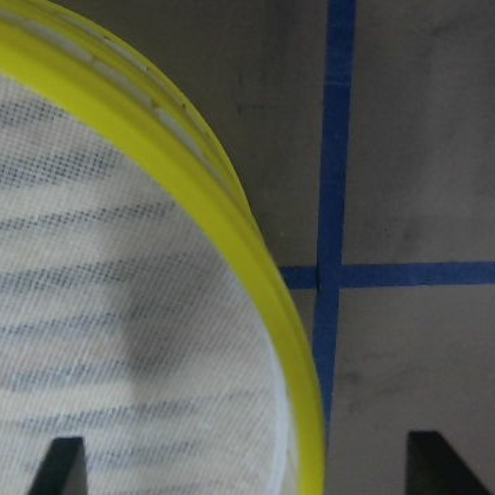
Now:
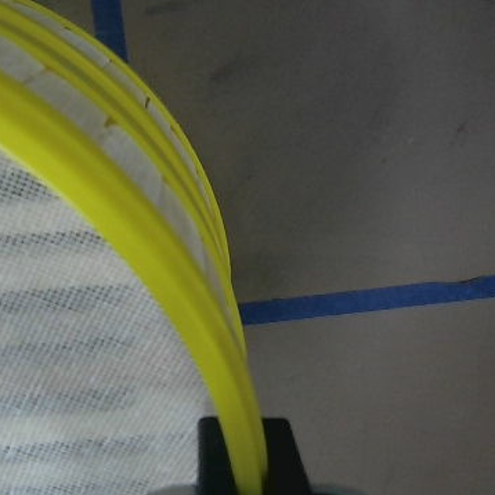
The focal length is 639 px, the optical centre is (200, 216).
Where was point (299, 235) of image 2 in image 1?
[485, 199]
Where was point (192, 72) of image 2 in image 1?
[415, 25]
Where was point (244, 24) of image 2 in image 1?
out of view
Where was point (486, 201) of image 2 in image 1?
out of view
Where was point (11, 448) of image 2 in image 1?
moved
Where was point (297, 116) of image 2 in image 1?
out of view
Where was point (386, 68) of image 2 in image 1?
out of view
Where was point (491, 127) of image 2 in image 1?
out of view
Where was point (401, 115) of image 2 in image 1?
out of view
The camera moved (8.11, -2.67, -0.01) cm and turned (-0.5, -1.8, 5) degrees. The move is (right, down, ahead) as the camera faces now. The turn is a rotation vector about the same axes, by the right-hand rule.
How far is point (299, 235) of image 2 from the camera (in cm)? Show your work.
In image 1: (485, 199)
Lens distortion: small
Without the rotation = (485, 199) rotated by (0.5, 1.8, -5) degrees = (507, 167)
Parallax in x = 507 - 299 = 208 px
Pixels from centre = 507 - 200 = 307 px
Depth = (focal length * move right - pixels from centre * move ahead) / parallax = (639 * 8.11 - 307 * (-0.01)) / 208 = (5182.29 - (-3.07)) / 208 = 5185.36 / 208 = 24.9 cm
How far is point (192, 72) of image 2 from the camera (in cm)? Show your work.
In image 1: (415, 25)
Lens distortion: small
Without the rotation = (415, 25) rotated by (0.5, 1.8, -5) degrees = (420, -2)
Parallax in x = 420 - 192 = 228 px
Pixels from centre = 420 - 200 = 220 px
Depth = (focal length * move right - pixels from centre * move ahead) / parallax = (639 * 8.11 - 220 * (-0.01)) / 228 = (5182.29 - (-2.2)) / 228 = 5184.49 / 228 = 22.7 cm
